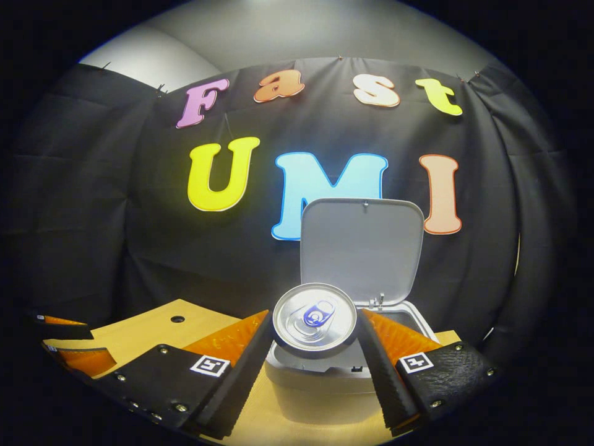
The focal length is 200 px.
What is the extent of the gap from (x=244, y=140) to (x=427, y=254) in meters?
0.75

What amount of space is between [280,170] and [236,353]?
0.58 meters

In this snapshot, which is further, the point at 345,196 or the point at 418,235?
the point at 345,196

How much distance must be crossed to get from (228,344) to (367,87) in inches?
34.93

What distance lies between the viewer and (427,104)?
1.674 feet

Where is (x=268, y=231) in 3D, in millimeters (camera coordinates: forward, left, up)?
(596, 86, -29)

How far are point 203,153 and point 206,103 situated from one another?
0.30m

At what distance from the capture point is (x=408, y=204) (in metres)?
0.26

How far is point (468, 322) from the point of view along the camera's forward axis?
44.0cm

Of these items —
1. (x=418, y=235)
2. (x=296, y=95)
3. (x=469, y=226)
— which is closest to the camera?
(x=418, y=235)

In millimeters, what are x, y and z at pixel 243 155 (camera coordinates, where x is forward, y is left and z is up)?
(622, 186, 259)

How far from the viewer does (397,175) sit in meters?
0.53

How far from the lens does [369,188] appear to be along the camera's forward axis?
538 millimetres

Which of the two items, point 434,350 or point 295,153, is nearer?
point 434,350

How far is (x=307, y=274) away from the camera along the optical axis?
30.9cm

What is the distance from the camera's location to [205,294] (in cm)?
64.2

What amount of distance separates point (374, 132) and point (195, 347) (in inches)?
27.59

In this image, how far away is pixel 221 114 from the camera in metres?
0.65

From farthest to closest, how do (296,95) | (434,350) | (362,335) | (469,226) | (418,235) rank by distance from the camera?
(296,95) → (469,226) → (418,235) → (362,335) → (434,350)

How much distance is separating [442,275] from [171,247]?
97.8cm

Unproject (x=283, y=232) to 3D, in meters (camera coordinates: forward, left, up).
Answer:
(0.579, 0.041, -0.032)

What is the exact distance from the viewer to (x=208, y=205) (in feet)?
2.06

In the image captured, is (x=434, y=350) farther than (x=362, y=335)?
No
